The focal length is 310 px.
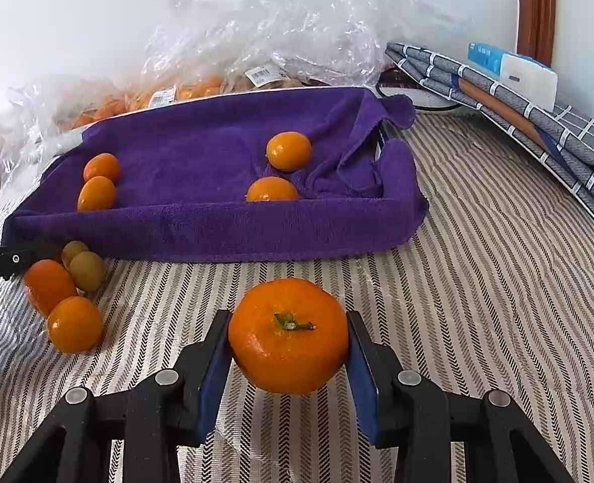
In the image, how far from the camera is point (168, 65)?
0.407 m

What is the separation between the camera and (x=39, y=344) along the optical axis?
14.6 cm

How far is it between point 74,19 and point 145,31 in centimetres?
17.1

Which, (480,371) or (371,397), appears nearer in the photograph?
(371,397)

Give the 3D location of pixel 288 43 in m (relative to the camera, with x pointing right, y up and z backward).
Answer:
(-0.010, 0.263, -0.353)

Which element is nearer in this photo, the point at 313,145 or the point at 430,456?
the point at 430,456

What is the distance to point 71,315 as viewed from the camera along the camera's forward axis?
5.33 inches

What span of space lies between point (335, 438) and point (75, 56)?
68.3cm

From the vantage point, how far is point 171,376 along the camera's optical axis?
0.244ft

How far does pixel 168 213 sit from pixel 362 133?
163 mm

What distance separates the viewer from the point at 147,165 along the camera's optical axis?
28.5cm

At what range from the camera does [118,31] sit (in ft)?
1.264

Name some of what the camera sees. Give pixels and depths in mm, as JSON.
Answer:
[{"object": "mandarin", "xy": [288, 335], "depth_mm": 94}, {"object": "striped bed", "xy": [509, 300], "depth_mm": 145}, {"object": "purple towel tray", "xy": [207, 228], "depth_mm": 172}]

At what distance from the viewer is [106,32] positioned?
1.254 feet

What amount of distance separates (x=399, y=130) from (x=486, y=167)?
3.80 inches

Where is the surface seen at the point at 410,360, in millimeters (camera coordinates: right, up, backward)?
(53, -56, -132)

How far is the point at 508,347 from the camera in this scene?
12.7 centimetres

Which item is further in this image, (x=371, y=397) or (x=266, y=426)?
(x=266, y=426)
